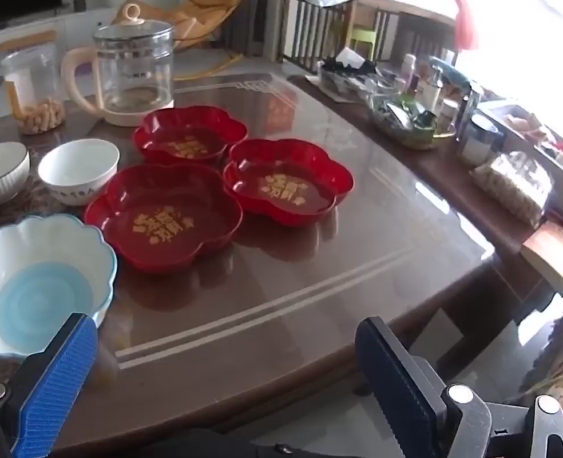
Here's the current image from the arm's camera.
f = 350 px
Prompt: For this image, determine the depth of pixel (452, 281). Use cm. No need to be exact. Answer in a sentence.
Response: Relative to the camera, pixel (452, 281) sits at a depth of 42 centimeters.

Prompt: Between pixel (256, 20) and pixel (101, 346), what's closest to the camera? Answer in a sentence.
Response: Looking at pixel (256, 20) and pixel (101, 346), what sits nearer the lens is pixel (101, 346).

Prompt: How far away from the viewer does pixel (108, 319) sit (cm)? No need to be exact. Answer in a sentence.
Response: Looking through the camera, pixel (108, 319) is about 31 centimeters away.

Prompt: Pixel (519, 264) nearer to the lens than pixel (20, 264)?
Response: no

Prompt: Does pixel (479, 6) lie beyond 97 centimeters of the camera?
Response: yes

